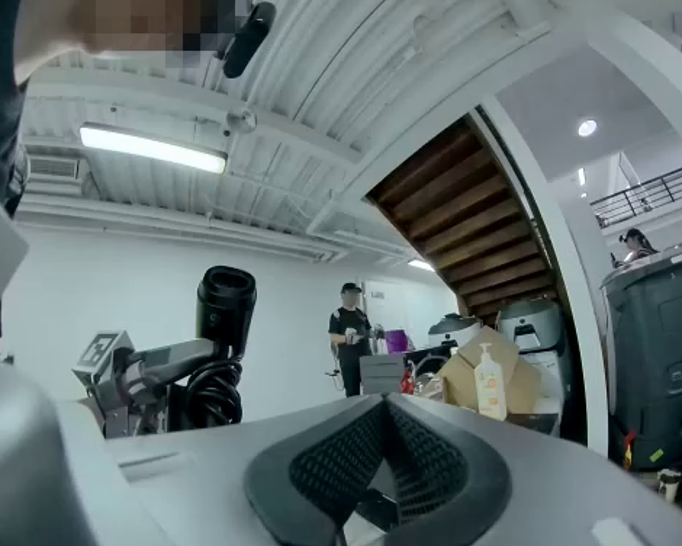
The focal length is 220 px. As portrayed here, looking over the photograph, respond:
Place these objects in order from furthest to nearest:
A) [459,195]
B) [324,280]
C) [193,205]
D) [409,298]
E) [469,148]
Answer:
[409,298], [324,280], [193,205], [459,195], [469,148]

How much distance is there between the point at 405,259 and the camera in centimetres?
359.3

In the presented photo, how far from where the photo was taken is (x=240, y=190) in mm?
2371

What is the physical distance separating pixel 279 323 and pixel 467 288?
100.65 inches

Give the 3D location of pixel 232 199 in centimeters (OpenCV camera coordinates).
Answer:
(-127.2, -85.1, 248.9)

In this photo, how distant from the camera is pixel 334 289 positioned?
336.6 cm

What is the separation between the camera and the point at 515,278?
2060 mm

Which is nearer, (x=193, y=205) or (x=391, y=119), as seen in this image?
(x=391, y=119)

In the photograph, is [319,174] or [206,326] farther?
[319,174]

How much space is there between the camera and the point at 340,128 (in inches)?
67.29

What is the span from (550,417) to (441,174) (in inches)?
80.10

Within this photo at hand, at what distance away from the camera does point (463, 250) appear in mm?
2256

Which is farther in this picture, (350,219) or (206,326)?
(350,219)

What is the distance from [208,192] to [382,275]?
286.8cm

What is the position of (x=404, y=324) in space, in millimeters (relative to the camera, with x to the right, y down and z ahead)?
(1108, 920, 3713)

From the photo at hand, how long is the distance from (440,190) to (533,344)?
5.198 feet

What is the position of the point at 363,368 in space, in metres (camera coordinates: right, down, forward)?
(0.162, 0.762, 1.658)

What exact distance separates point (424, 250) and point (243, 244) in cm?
227.7

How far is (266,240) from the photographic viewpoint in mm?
2711

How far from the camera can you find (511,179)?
1.523m

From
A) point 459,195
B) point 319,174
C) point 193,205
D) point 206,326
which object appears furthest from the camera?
point 193,205

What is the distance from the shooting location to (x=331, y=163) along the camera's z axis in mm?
1925

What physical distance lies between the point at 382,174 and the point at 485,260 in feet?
5.089
